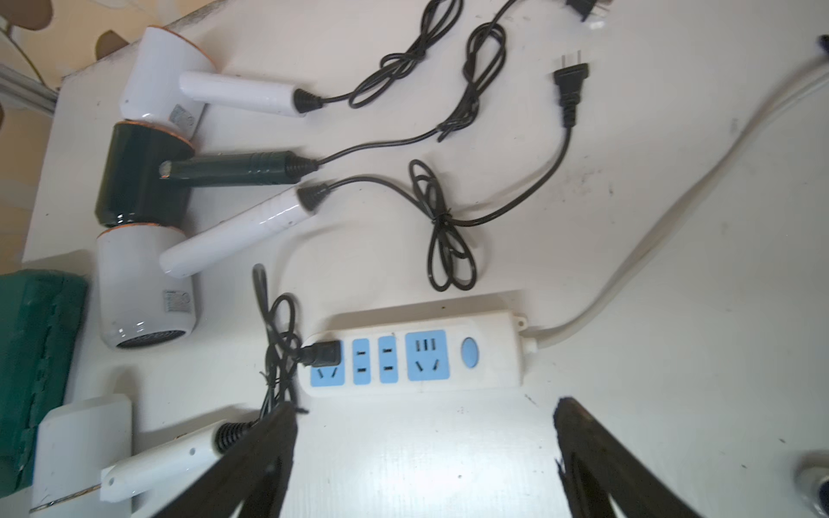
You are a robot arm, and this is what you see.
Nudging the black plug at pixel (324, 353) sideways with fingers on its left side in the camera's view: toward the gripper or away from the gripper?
toward the gripper
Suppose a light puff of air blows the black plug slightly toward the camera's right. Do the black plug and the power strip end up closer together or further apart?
closer together
